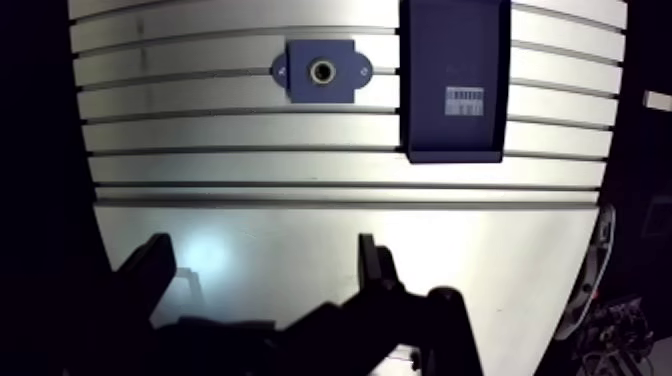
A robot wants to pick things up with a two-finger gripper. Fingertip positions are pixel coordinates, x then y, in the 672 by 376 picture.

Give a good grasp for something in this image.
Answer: [[322, 32], [322, 106]]

